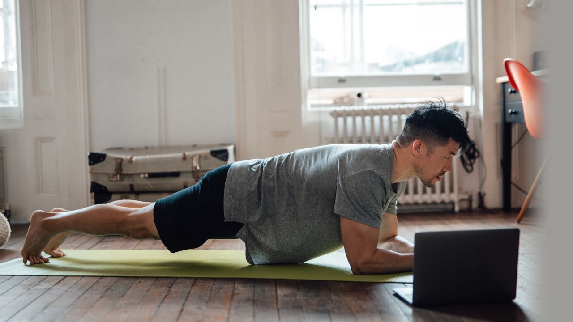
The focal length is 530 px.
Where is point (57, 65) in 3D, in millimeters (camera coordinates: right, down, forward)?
(-1561, -649, 3586)

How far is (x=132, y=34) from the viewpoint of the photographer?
3658mm

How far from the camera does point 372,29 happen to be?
3812 mm

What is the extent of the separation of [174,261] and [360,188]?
89cm

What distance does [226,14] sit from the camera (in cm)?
365

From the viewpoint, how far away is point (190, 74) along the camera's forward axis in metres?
3.67

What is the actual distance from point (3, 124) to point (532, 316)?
3460mm

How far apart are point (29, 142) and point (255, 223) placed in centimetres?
242

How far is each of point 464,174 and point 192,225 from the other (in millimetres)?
2434

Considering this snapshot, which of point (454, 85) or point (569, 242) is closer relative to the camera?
point (569, 242)

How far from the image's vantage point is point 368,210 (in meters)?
1.65

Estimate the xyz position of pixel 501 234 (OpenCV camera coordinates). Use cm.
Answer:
(59, 20, 144)

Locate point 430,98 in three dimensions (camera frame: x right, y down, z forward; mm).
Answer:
(1058, -459, 3865)

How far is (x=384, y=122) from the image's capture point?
3.67 meters

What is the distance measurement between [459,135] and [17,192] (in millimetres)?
3097

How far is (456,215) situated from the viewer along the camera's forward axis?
11.3 ft

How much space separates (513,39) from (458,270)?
107 inches

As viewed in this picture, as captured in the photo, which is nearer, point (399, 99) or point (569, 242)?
point (569, 242)

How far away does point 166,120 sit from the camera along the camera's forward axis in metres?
3.69

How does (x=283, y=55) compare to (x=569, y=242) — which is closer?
(x=569, y=242)

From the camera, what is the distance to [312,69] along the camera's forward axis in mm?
3805
